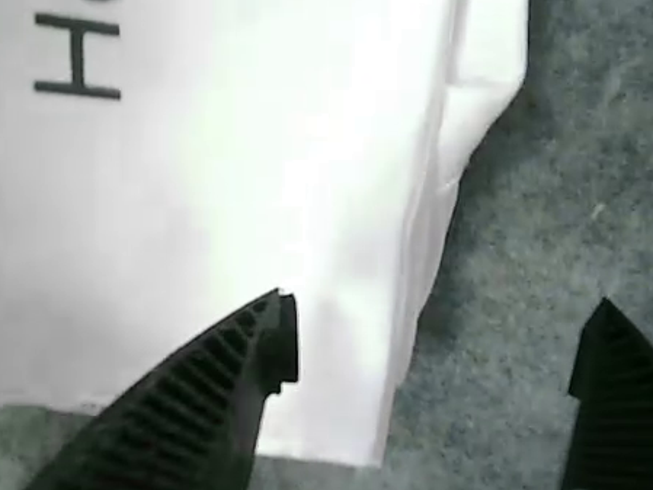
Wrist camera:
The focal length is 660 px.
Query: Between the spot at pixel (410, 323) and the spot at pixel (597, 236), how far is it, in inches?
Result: roughly 2.0 inches
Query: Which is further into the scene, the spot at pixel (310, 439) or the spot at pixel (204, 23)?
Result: the spot at pixel (310, 439)
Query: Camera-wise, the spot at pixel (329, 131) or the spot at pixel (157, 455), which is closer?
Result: the spot at pixel (157, 455)
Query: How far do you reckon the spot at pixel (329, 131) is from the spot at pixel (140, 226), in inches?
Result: roughly 2.2 inches
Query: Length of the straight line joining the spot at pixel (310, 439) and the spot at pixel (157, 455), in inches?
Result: roughly 4.2 inches
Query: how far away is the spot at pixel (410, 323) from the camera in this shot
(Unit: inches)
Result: roughly 6.7 inches
